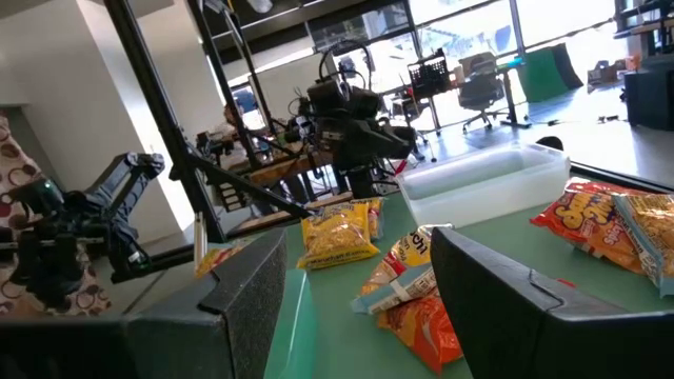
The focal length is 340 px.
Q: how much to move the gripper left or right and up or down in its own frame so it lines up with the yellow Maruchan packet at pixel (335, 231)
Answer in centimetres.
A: 1.3 centimetres to the left, then 19.5 centimetres down
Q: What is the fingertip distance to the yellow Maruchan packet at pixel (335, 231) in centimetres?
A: about 43.7 centimetres
